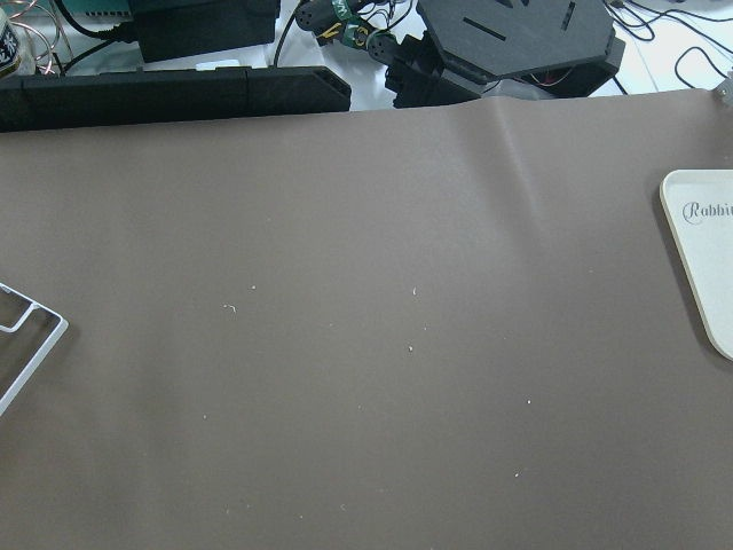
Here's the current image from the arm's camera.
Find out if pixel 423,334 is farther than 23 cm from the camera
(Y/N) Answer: Y
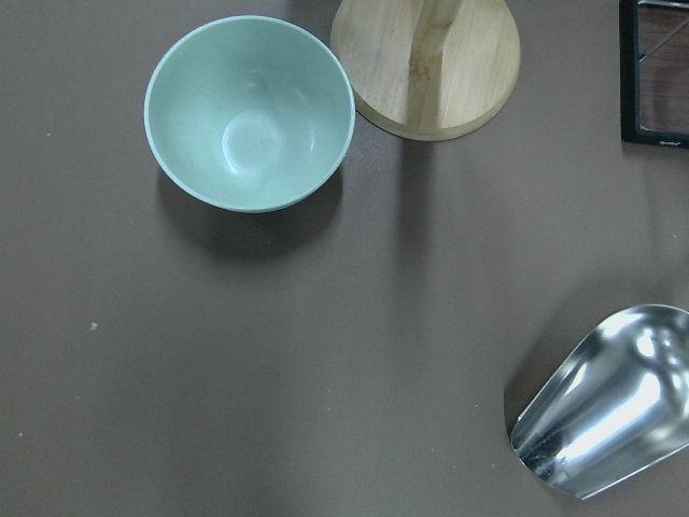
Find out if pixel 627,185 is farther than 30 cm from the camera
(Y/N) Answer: Y
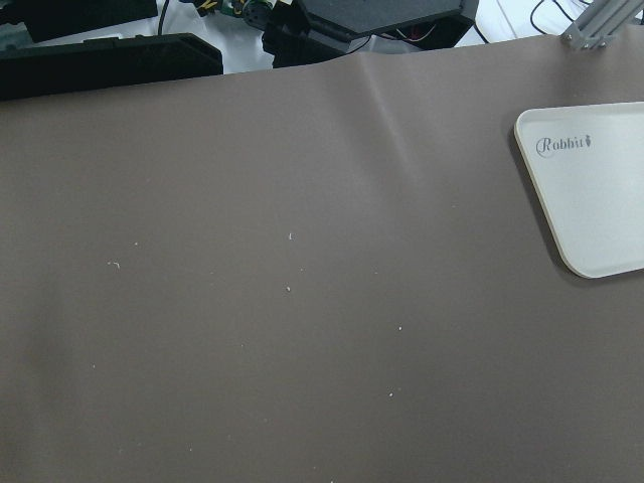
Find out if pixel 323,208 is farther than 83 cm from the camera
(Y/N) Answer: N
